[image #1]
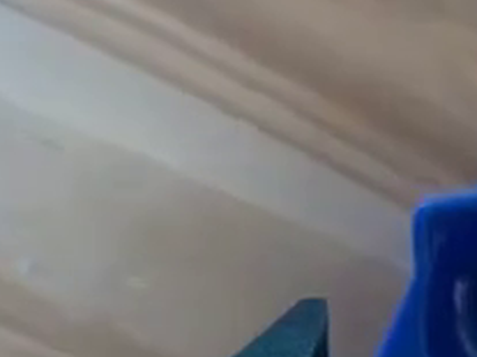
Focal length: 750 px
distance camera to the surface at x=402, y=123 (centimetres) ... 15.3
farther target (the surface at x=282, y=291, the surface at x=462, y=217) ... surface at x=282, y=291
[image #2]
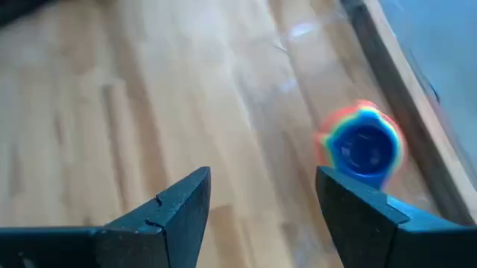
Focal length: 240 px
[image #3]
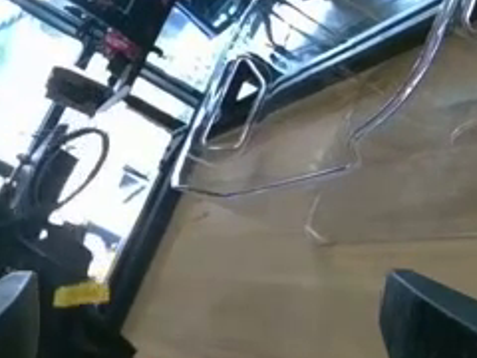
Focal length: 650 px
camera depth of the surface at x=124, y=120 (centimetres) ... 316.7
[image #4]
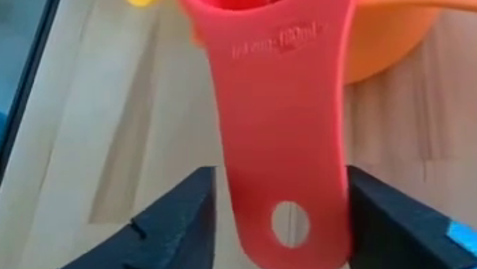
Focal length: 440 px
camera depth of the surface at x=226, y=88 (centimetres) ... 11.0
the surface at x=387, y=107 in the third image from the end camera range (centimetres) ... 30.1
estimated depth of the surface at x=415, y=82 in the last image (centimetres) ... 14.2
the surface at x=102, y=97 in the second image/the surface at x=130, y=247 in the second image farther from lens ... surface at x=102, y=97 in the second image
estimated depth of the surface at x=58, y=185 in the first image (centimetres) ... 16.2
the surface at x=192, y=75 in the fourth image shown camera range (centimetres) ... 20.9
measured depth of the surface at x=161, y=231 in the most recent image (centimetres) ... 7.2
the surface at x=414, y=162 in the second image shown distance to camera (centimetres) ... 28.3
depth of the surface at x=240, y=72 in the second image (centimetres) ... 35.6
